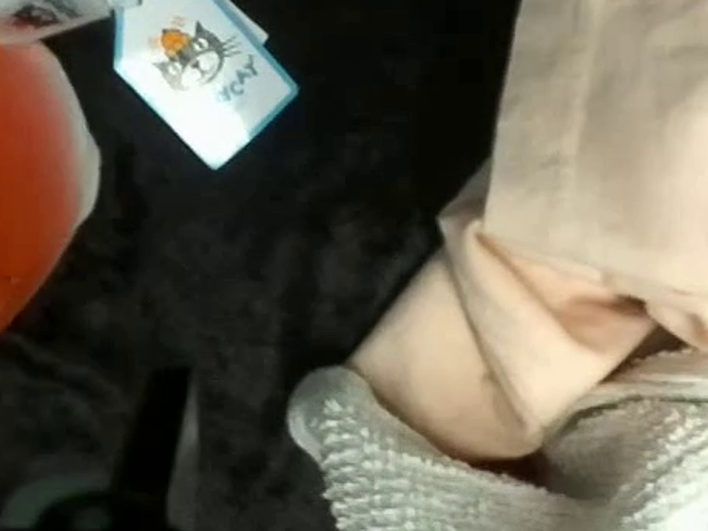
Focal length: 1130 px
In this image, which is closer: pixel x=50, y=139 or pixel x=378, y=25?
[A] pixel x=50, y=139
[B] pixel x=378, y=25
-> A
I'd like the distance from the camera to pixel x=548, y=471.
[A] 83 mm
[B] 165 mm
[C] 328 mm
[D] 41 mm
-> C
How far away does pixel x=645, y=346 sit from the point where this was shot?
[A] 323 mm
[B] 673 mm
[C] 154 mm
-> A
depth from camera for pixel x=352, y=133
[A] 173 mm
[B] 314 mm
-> B
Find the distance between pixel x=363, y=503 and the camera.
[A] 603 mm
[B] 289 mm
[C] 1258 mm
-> B
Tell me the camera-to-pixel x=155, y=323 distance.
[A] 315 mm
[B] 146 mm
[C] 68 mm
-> A
